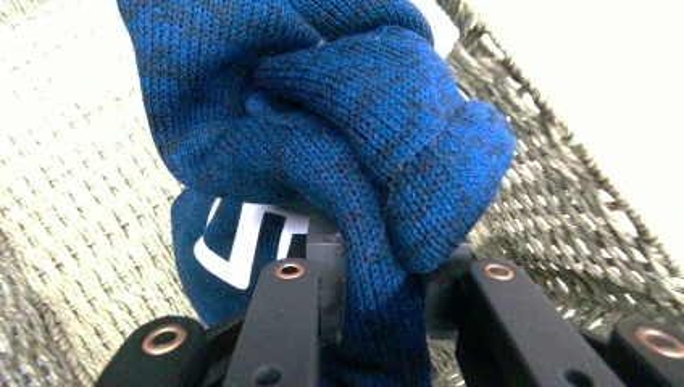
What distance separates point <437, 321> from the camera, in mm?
Close to 81 mm.
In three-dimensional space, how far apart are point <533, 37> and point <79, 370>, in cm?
That's roughly 38.0 cm.
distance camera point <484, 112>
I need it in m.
The depth is 0.080 m.
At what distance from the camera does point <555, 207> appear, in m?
It's roughly 0.161 m from the lens.
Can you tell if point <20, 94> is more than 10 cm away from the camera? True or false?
true
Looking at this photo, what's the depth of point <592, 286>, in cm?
Roughly 17.1 cm.
